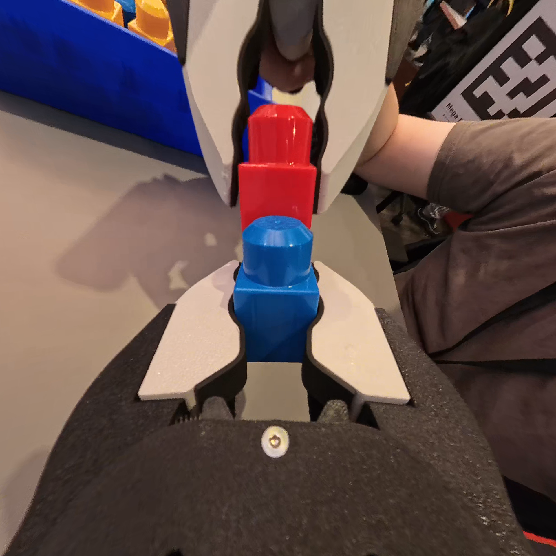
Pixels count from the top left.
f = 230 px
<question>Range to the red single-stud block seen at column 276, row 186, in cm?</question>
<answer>I'd estimate 9.6 centimeters.</answer>
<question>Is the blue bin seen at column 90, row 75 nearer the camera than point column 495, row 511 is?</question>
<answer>No</answer>
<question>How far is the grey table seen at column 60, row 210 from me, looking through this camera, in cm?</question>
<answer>Maybe 20.4 centimeters.</answer>
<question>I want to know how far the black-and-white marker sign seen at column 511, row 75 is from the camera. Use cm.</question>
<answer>About 51.3 centimeters from the camera.</answer>
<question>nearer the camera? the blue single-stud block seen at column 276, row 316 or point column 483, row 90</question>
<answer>The blue single-stud block seen at column 276, row 316, I think.</answer>
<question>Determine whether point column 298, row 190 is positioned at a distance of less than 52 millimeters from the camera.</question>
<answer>No</answer>
